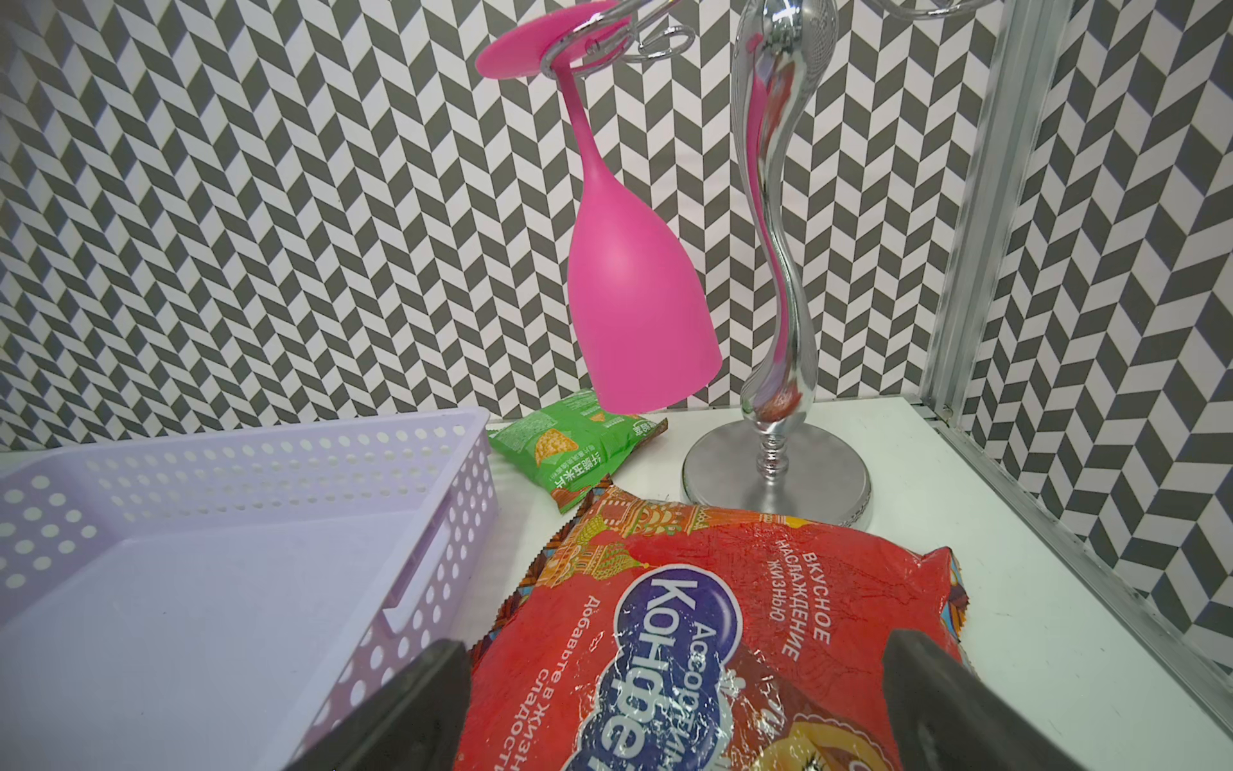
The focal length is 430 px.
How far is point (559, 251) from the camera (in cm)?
41.7
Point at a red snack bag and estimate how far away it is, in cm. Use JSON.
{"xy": [691, 644], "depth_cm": 19.4}
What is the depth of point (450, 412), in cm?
32.3
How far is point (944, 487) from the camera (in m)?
0.342
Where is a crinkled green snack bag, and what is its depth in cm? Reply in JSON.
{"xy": [571, 443], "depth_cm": 37.3}
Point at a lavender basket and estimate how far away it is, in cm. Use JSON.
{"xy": [233, 574], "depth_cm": 31.0}
